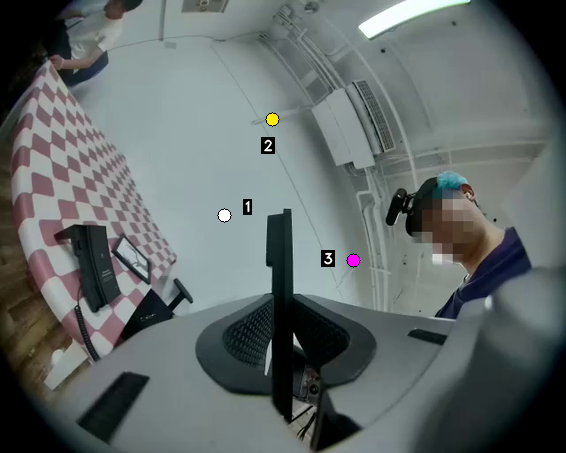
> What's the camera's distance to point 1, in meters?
Approximately 1.11 metres.
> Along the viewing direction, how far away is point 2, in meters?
Estimated at 1.34 metres.
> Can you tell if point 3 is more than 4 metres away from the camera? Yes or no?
no
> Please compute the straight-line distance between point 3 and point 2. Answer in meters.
It's about 2.52 metres.
